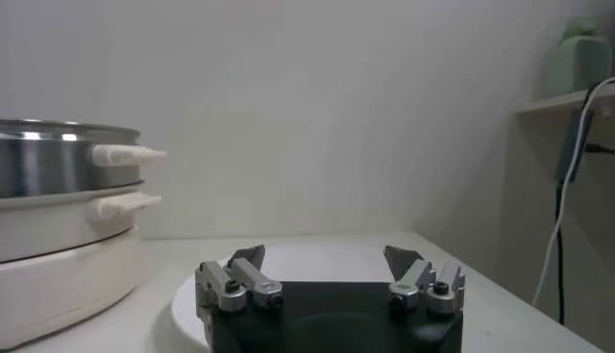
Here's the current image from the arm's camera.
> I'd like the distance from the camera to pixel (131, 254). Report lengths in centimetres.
41.4
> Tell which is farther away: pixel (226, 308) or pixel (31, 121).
pixel (31, 121)
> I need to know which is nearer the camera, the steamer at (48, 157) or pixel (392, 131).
steamer at (48, 157)
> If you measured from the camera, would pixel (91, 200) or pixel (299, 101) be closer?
pixel (91, 200)
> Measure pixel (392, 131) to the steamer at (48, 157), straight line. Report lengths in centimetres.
64.6
